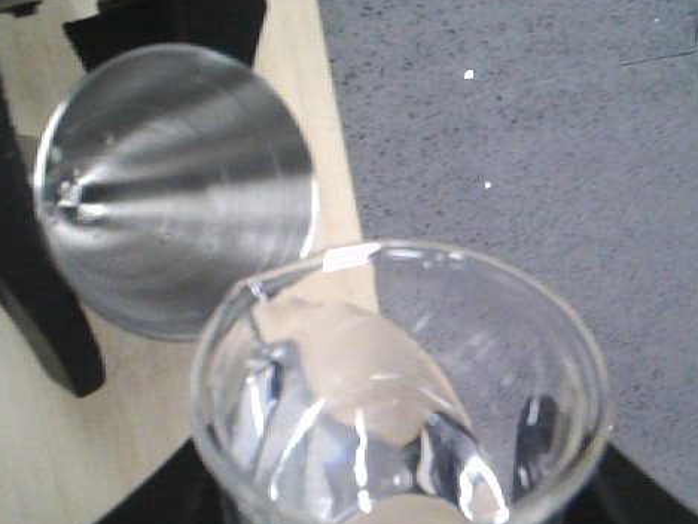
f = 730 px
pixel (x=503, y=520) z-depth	86 mm
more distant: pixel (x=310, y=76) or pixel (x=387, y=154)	pixel (x=387, y=154)
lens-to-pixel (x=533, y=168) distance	401 mm
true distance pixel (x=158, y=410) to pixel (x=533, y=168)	244 mm
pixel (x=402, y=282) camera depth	99 mm
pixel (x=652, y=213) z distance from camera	468 mm
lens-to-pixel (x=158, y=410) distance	258 mm
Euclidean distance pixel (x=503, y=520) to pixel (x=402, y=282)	33 mm
